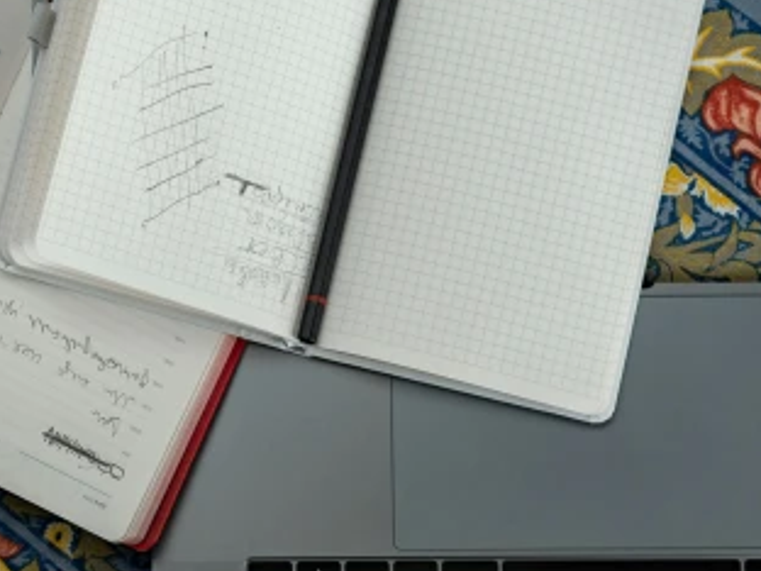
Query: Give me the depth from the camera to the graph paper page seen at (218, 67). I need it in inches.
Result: 41.0 in
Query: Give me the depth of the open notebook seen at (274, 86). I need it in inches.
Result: 41.3 in
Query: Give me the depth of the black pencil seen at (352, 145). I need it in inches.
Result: 41.6 in
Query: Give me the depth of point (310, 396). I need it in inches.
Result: 42.3 in
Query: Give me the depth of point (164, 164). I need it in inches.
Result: 40.9 in
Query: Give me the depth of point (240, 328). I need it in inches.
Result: 41.6 in
